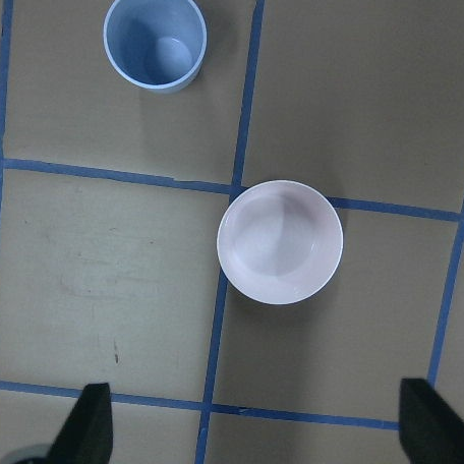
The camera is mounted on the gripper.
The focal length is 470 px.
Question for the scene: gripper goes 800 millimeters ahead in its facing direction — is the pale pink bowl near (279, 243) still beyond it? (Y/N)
N.
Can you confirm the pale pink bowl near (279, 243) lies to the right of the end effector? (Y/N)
Y.
